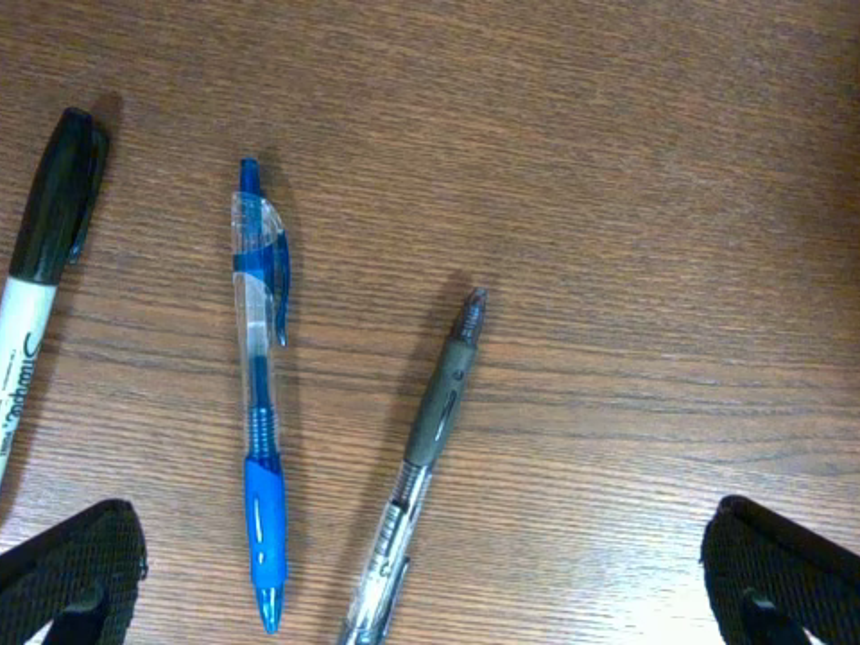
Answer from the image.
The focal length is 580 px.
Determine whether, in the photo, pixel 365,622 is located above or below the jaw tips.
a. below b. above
a.
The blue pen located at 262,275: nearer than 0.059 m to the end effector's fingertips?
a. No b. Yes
a.
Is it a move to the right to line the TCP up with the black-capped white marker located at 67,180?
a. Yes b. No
b.
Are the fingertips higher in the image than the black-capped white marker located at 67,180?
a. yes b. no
b.
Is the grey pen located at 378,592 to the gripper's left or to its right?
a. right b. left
b.
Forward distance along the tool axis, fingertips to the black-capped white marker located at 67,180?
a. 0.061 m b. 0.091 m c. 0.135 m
b.
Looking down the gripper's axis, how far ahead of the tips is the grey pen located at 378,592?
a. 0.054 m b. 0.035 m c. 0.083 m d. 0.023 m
a.
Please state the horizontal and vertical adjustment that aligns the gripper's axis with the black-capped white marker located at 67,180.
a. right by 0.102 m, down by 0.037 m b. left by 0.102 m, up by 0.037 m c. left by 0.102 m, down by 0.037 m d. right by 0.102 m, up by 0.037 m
b.
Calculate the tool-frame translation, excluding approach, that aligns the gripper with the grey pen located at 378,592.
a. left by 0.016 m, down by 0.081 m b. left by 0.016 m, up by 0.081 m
a.
